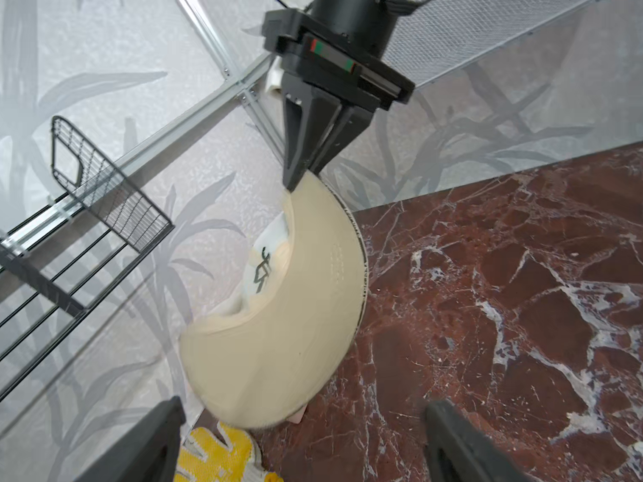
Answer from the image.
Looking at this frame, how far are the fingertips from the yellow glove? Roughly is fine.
About 398 mm from the yellow glove.

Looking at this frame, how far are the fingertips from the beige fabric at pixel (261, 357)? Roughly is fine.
About 106 mm from the beige fabric.

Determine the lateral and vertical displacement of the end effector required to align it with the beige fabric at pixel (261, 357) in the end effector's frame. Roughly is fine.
The gripper should go 27 mm to the left and 61 mm down.

